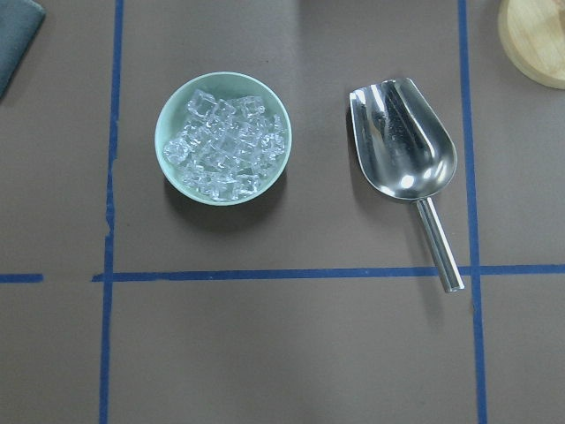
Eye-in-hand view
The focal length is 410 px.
Input: I need the actual distance from the point at (50, 271) to the point at (349, 109), not the on-screen one. Give it in centimetres. Round it. Answer in JSON.
Output: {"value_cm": 38}
Input: How much distance separates the camera from the point at (3, 33) (centimetres)? Round it. Answer in JSON.
Output: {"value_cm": 46}
Input: Q: distance between the point at (137, 321) and the point at (405, 29) (centimetres)? Round it. Answer in JSON.
Output: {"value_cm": 45}
Input: Give me the depth of the point at (503, 254). Give it in centimetres. Round it. Answer in JSON.
Output: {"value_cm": 45}
Input: Report the depth value at the point at (137, 321). Give it in centimetres. Round it. Answer in JSON.
Output: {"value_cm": 44}
Input: What's the range from the camera to the point at (335, 400) (centimetres)? Round it. Answer in JSON.
Output: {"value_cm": 43}
